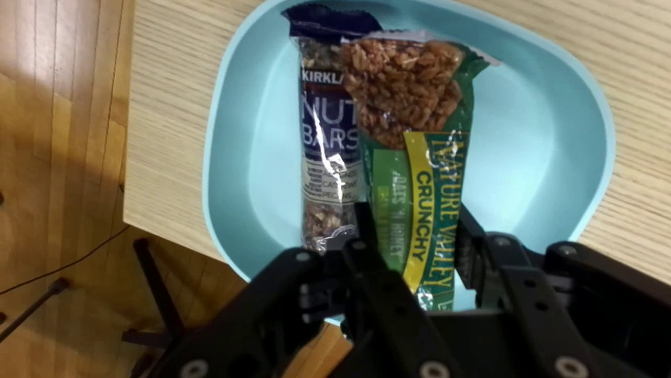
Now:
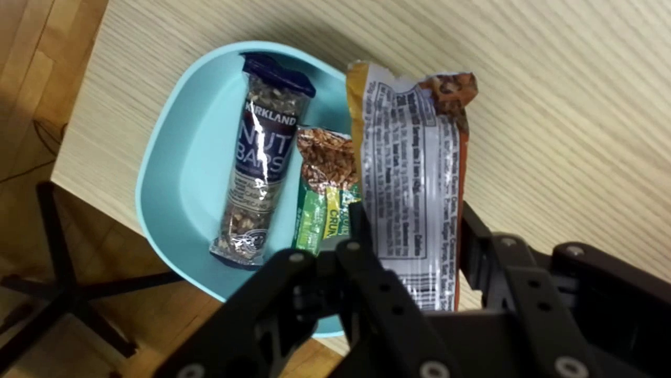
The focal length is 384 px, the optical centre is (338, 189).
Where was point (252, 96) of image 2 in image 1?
[308, 62]
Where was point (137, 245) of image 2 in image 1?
[228, 281]
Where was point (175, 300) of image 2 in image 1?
hidden
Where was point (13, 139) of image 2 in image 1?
[107, 205]
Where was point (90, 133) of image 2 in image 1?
[149, 161]
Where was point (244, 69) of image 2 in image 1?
[292, 33]
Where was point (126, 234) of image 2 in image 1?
[218, 274]
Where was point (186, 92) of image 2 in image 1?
[232, 78]
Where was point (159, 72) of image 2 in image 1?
[201, 72]
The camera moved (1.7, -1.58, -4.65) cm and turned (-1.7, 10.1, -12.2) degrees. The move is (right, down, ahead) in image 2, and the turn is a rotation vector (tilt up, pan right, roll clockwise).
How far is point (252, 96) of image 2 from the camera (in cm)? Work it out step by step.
In image 1: (308, 62)
Lens distortion: small
Corrected for the turn = (308, 62) rotated by (1.7, -10.1, 12.2) degrees = (268, 35)
Shift in y = 35 - 96 = -61 px
Pixels from centre = 35 - 189 = -154 px
Depth = (focal length · move down - pixels from centre · move ahead) / shift = (384 · (-1.58) - (-154) · (-4.65)) / (-61) = (-606.72 - 716.1) / (-61) = -1322.82 / (-61) = 21.7 cm
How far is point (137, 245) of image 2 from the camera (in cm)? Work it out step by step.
In image 1: (228, 281)
Lens distortion: small
Corrected for the turn = (228, 281) rotated by (1.7, -10.1, 12.2) degrees = (134, 241)
Shift in y = 241 - 245 = -4 px, too small to triangulate
Estimated depth ≈ 126.4 cm
